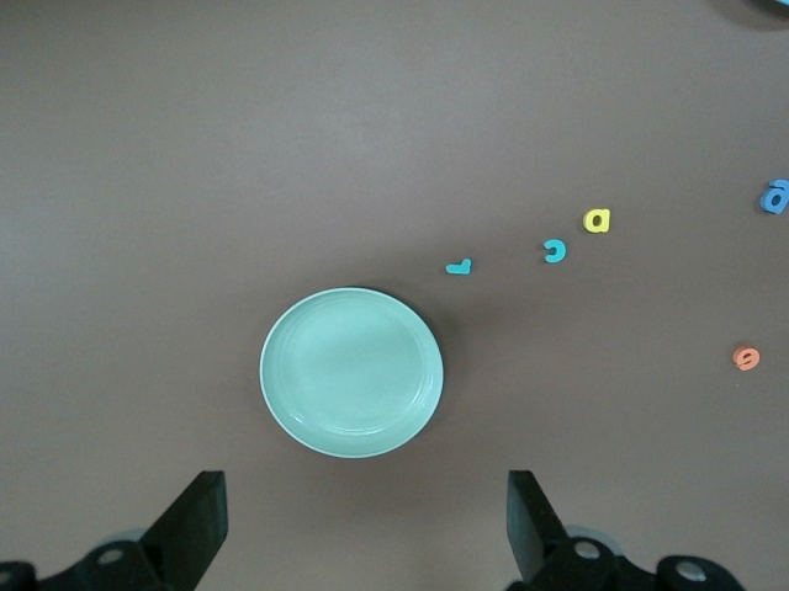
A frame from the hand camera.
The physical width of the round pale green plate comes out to 197 millimeters.
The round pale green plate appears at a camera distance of 538 millimeters.
